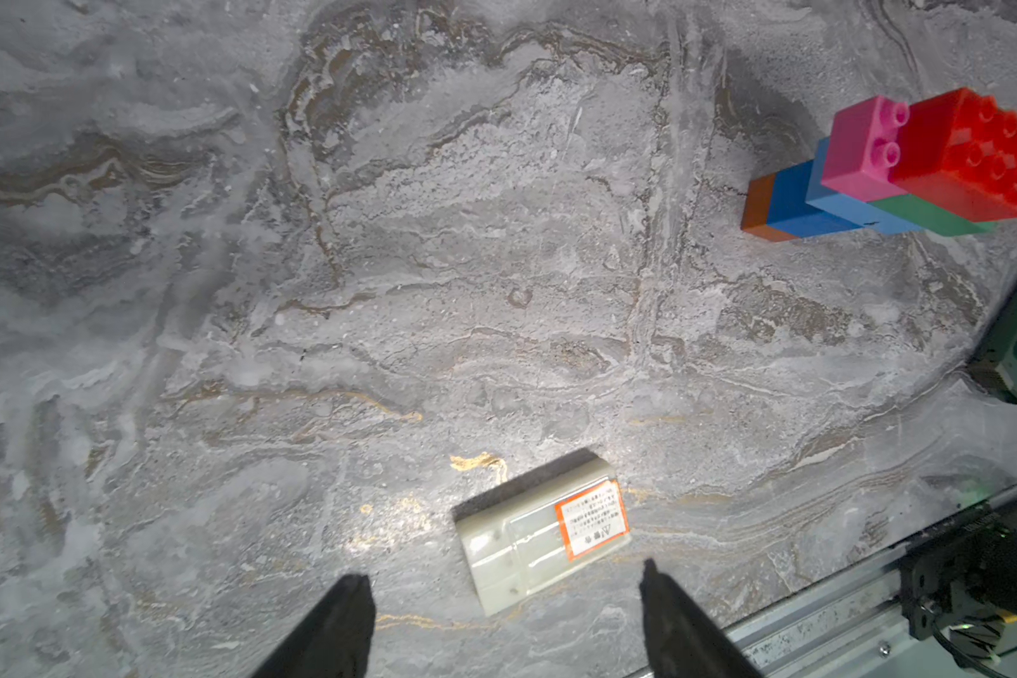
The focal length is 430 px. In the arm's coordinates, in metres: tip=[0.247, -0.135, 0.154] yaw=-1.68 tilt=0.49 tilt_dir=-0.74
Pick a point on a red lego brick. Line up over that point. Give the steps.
Red lego brick: at (976, 159)
Where the gripper would land: (429, 438)
Gap right in the picture ≈ 0.213 m
Gap up in the picture ≈ 0.121 m
Picture right, in the arm's axes = (cos(yaw), sin(yaw)) = (cos(-1.68), sin(-1.68)) = (-0.109, -0.994)
Picture up, in the arm's axes = (-sin(yaw), cos(yaw)) = (0.994, -0.109)
Move = gap right · picture right + gap up · picture up = 0.213 · (-0.109, -0.994) + 0.121 · (0.994, -0.109) = (0.097, -0.225) m
Goal = tip + move = (0.247, -0.135) + (0.097, -0.225) = (0.344, -0.360) m
Distance to move = √(0.097² + (-0.225)²) = 0.245 m
Already lined up (within 0.02 m)? 0.245 ≥ 0.02, so no
